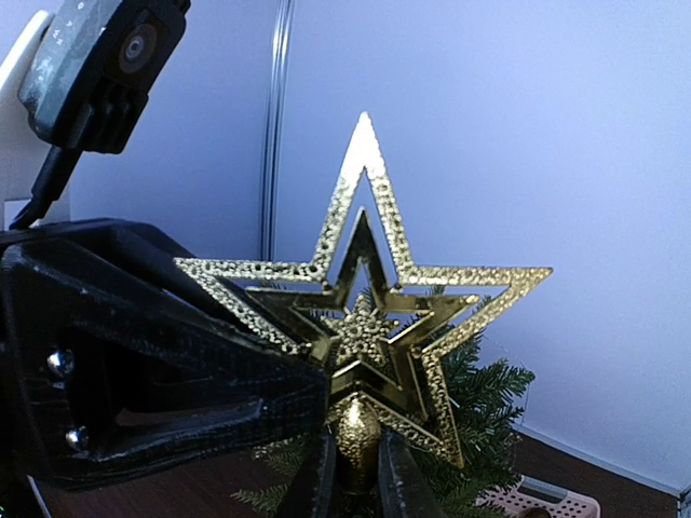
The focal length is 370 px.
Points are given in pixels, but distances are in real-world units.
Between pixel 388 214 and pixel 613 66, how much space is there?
58.0 cm

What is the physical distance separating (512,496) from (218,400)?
570 millimetres

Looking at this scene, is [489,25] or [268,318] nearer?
[268,318]

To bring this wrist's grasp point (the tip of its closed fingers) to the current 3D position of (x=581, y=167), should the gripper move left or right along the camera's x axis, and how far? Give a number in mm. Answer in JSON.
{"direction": "right", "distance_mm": 360}

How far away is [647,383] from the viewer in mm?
485

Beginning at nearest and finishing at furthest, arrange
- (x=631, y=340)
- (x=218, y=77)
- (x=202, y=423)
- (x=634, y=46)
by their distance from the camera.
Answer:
(x=202, y=423) < (x=634, y=46) < (x=631, y=340) < (x=218, y=77)

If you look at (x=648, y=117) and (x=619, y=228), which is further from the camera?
(x=619, y=228)

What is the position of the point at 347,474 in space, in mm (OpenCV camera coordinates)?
(-1, 55, 82)

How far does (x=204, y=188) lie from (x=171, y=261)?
0.684m

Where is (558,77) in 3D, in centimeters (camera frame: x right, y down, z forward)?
(32.6, -28.1, 46.3)

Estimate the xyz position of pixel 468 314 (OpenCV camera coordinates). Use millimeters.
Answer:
(30, 15, 90)

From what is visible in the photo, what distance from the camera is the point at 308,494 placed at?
2.50 inches

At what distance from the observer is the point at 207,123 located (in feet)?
2.184

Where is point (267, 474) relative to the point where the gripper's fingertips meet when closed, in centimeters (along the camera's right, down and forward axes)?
(-13.4, 29.1, 40.9)

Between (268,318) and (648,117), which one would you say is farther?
(648,117)

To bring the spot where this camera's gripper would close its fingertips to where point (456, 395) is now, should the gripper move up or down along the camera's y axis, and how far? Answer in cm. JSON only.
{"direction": "down", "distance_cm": 4.3}

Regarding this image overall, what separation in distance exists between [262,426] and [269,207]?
844 millimetres

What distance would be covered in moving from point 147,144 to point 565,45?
2.386ft

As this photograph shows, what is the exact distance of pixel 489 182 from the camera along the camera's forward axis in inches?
23.02

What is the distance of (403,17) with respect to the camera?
57.5 centimetres

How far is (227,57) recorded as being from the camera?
63.5 cm

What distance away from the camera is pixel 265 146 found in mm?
818

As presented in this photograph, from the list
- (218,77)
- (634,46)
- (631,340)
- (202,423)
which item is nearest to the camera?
(202,423)

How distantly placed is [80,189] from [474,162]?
0.675 m

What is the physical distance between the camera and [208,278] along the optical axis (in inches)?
3.59

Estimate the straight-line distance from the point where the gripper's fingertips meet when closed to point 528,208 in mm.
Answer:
565

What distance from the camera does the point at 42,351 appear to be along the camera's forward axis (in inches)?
2.28
